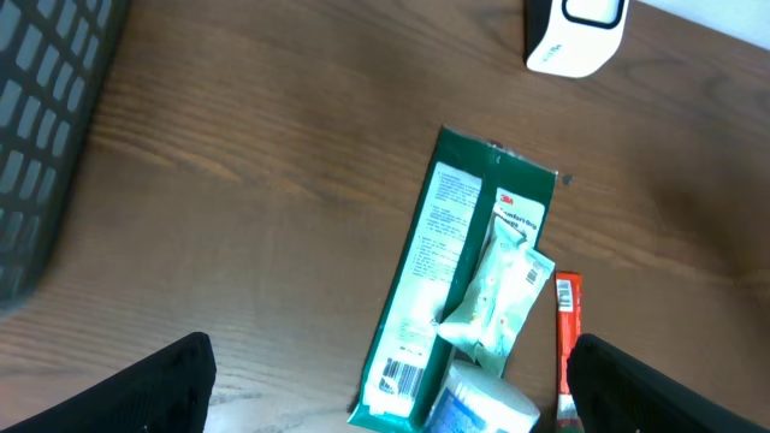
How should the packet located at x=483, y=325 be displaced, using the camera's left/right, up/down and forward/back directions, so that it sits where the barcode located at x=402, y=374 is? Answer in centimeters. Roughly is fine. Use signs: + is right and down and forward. -7, 5, 1
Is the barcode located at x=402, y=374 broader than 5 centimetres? nope
